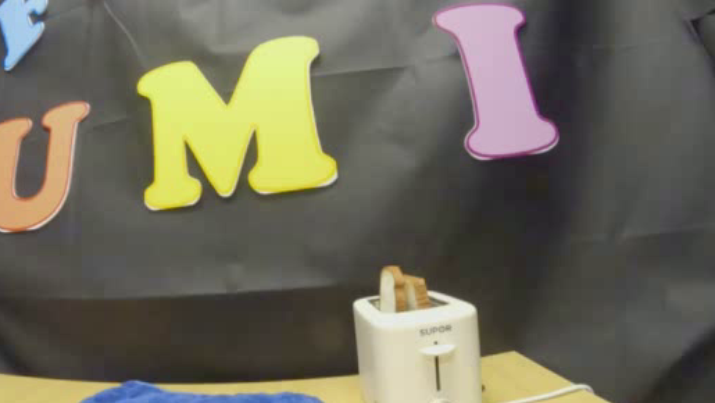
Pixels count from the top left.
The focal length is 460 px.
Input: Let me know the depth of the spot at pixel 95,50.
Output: Maybe 79 cm.
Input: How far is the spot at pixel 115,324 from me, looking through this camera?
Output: 67 cm, roughly.
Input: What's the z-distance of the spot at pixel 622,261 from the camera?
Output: It's roughly 61 cm from the lens.
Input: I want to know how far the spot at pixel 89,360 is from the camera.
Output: 66 cm, roughly.
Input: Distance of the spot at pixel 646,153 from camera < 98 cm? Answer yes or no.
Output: Yes.
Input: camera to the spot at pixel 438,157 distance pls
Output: Its depth is about 67 cm.
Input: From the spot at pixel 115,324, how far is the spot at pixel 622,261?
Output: Roughly 86 cm in a straight line.
